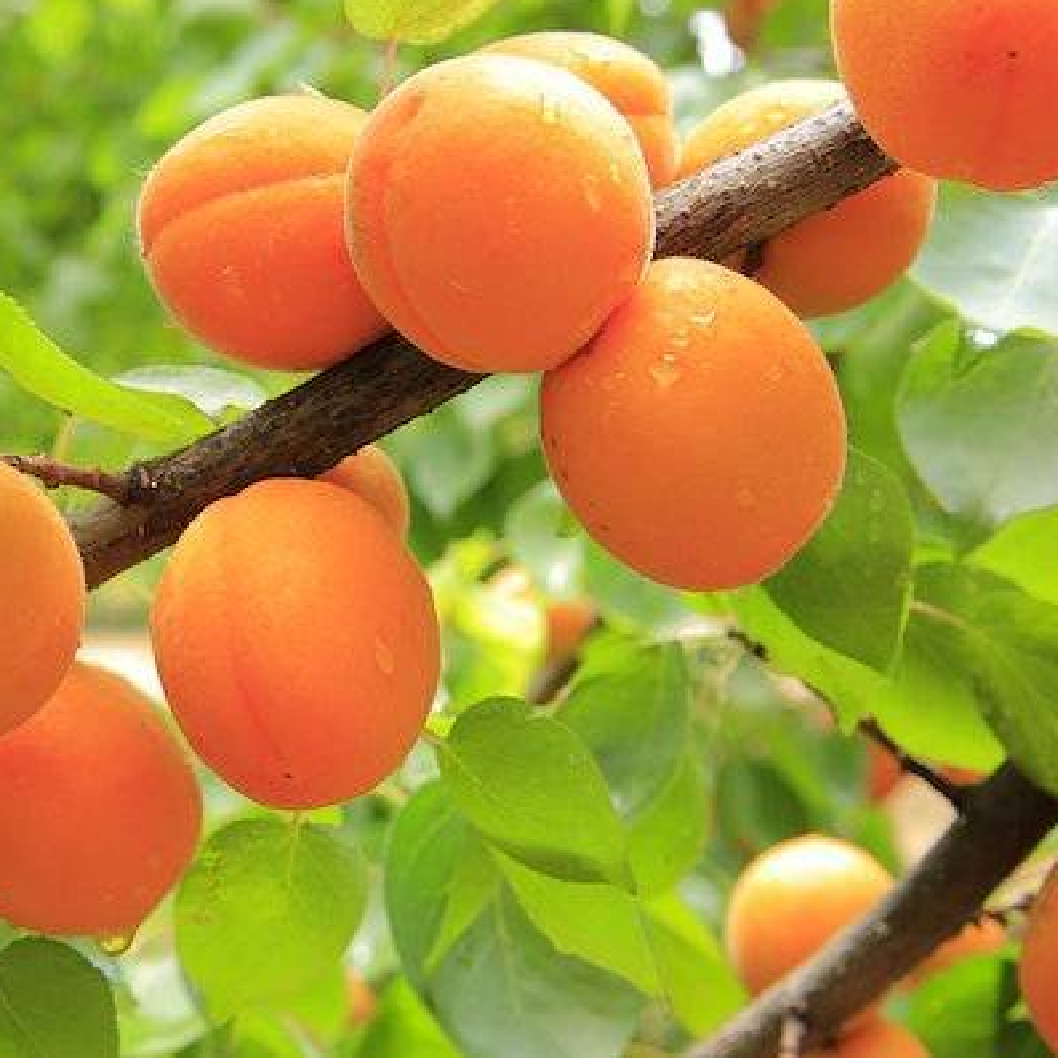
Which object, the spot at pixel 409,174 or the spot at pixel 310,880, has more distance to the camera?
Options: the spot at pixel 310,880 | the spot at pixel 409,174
the spot at pixel 310,880
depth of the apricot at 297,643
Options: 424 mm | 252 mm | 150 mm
424 mm
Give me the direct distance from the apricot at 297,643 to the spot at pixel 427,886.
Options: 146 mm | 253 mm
146 mm
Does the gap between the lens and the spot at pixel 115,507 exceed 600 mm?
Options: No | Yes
No
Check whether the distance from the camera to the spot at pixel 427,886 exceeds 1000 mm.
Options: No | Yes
No
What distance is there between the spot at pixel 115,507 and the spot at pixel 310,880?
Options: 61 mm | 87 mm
87 mm
